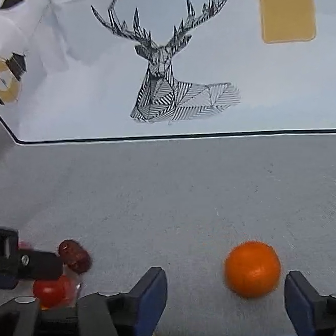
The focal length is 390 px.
| the lone orange at (252, 268) aperture needed | 3.8 cm |
| the tomato at (51, 290) ↔ the lone orange at (252, 268) distance | 14.5 cm |
